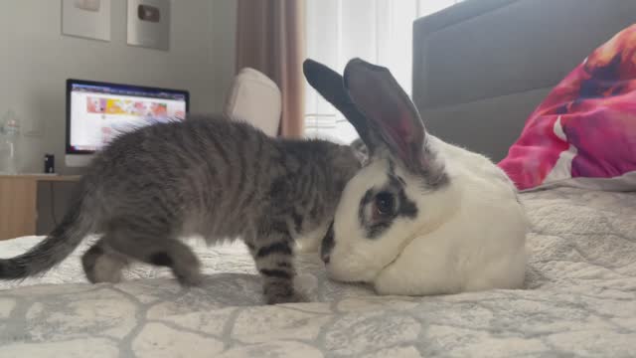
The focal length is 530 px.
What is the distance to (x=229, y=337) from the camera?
613mm

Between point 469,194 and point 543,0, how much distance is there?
1.31 m

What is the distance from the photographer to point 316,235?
1.16 m

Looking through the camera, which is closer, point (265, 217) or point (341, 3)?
point (265, 217)

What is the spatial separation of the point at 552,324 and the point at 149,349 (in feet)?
1.51

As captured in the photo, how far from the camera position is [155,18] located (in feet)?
13.6

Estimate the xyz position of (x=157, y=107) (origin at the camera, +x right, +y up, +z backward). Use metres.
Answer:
(-1.16, 0.51, -3.79)

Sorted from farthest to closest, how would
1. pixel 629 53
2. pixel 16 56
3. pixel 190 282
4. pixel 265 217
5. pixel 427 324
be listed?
pixel 16 56
pixel 629 53
pixel 265 217
pixel 190 282
pixel 427 324

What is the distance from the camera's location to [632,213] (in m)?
1.10

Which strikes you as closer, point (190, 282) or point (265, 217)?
point (190, 282)

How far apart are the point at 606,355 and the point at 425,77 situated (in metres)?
2.01

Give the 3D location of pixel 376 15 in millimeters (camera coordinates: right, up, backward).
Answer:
(307, 862, -2770)

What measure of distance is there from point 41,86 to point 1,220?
113 cm

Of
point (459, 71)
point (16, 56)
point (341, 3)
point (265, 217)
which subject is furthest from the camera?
point (16, 56)

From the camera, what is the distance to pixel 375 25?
110 inches

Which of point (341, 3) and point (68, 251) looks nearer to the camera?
point (68, 251)

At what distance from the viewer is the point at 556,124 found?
1374 mm

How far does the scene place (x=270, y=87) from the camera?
254 centimetres

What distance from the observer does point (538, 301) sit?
28.1 inches

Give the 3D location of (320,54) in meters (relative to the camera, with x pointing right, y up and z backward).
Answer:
(0.02, 0.76, -3.19)

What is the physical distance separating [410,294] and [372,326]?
22 cm

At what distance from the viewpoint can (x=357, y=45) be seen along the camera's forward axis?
9.45 ft

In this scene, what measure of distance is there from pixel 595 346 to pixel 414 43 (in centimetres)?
210
